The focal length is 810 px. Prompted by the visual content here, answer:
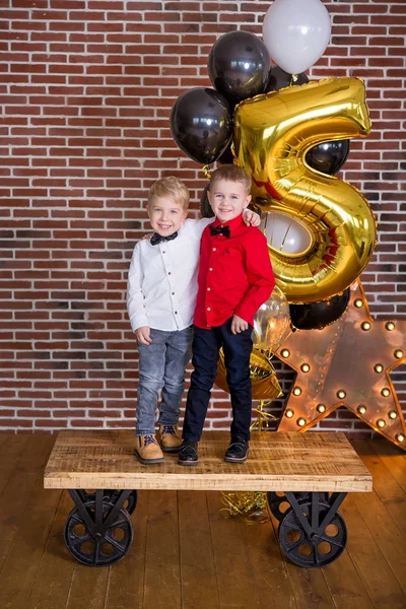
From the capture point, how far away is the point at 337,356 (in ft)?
13.1

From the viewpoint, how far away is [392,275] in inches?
164

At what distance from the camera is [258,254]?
107 inches

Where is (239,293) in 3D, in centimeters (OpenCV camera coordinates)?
(12, -4, 278)

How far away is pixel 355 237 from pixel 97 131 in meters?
1.66

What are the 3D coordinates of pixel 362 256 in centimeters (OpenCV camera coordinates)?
(59, -18, 296)

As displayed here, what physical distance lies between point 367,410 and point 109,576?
68.9 inches

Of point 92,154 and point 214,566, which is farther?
point 92,154

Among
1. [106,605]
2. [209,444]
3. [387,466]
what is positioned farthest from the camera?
[387,466]

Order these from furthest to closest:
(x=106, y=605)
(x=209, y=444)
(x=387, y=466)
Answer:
(x=387, y=466) → (x=209, y=444) → (x=106, y=605)

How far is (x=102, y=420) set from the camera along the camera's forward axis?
13.8 feet

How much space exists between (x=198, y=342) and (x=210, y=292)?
0.19 metres

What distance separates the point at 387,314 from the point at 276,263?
135cm

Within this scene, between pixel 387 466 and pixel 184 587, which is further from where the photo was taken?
pixel 387 466

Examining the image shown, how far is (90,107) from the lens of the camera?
13.1ft

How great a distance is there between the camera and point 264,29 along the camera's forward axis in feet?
9.93

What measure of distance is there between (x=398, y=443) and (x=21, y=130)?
2.43 meters

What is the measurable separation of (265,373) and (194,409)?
0.37 meters

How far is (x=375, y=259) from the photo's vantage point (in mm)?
4148

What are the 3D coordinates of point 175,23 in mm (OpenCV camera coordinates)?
(-137, -1379, 3957)

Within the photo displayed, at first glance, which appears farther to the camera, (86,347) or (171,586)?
(86,347)

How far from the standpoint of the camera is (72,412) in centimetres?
420

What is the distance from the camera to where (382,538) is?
304 cm
